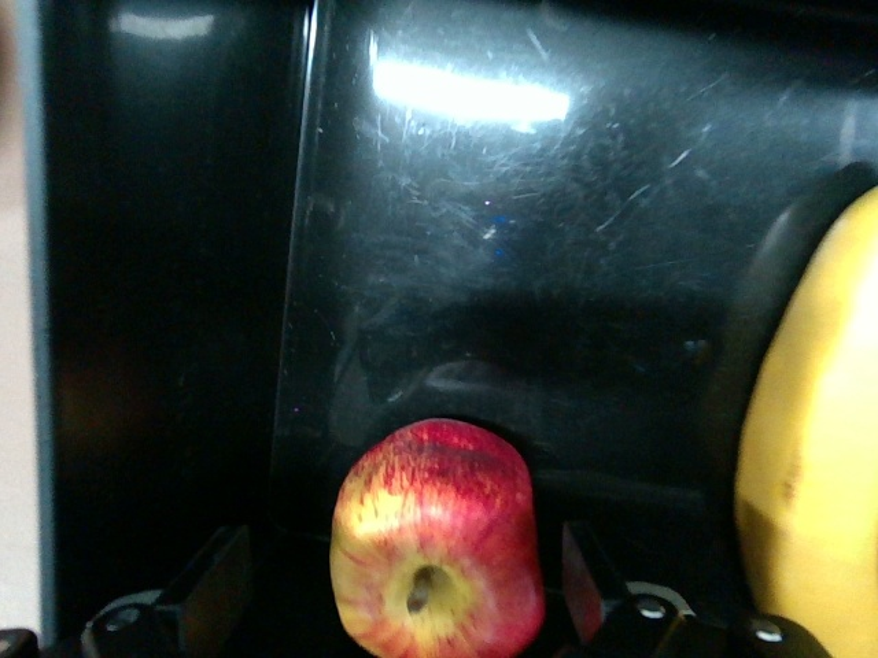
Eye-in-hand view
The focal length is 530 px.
<question>Starting from the middle of the photo, should the arm slide left or right to avoid the banana?</question>
<answer>left</answer>
<question>Would the horizontal pixel coordinate of the centre be larger than that of the banana?</question>
<answer>no</answer>
